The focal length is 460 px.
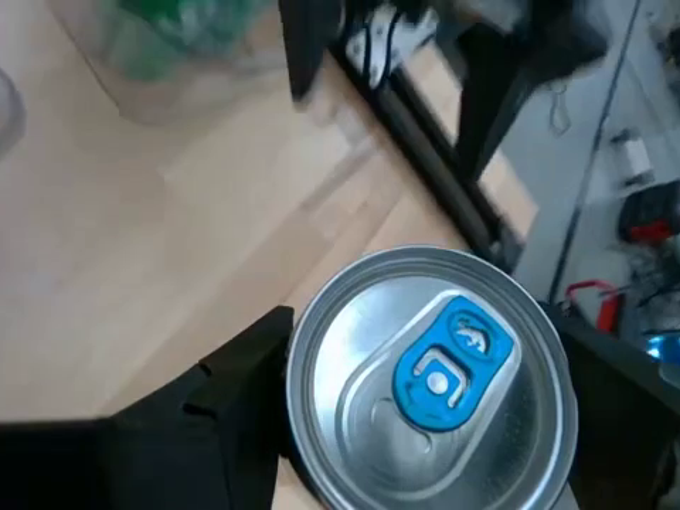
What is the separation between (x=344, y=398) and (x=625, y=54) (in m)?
4.99

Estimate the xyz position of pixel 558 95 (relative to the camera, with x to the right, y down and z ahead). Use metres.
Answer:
(1.485, -1.079, 3.058)

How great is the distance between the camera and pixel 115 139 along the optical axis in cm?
34.5

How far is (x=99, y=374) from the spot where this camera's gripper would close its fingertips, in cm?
27.2

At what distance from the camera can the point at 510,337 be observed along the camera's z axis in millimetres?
92

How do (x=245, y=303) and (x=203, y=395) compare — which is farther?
(x=245, y=303)

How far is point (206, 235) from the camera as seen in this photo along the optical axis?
0.37 metres

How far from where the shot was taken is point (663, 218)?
307.9cm

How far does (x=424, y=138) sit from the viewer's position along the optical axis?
568mm

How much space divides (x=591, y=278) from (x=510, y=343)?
10.184 feet

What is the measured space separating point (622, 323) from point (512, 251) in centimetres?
202.0

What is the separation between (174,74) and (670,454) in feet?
1.34

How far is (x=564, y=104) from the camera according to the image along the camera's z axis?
308.0cm

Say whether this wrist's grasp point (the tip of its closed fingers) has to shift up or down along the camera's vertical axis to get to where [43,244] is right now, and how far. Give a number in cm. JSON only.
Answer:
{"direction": "up", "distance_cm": 2.5}

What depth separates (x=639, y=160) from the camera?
343.5 centimetres

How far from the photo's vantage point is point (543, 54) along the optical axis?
0.664ft

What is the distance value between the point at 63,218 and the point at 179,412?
306 mm

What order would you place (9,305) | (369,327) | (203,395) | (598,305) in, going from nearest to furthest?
1. (203,395)
2. (369,327)
3. (9,305)
4. (598,305)

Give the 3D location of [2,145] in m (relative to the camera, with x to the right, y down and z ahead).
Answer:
(-0.214, -0.070, 0.302)

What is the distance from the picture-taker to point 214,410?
2.46 inches

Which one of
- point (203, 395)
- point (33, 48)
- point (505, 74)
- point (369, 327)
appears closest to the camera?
point (203, 395)

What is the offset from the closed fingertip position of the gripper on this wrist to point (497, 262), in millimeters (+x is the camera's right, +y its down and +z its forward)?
(189, -8, 483)

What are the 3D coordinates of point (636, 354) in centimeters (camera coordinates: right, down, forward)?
(5.1, 1.7, 7.7)

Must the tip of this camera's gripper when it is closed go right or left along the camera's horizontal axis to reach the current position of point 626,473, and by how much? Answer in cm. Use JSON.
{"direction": "right", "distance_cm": 3.0}

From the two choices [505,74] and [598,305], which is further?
[598,305]

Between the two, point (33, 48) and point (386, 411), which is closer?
point (386, 411)

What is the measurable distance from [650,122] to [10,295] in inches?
190.55
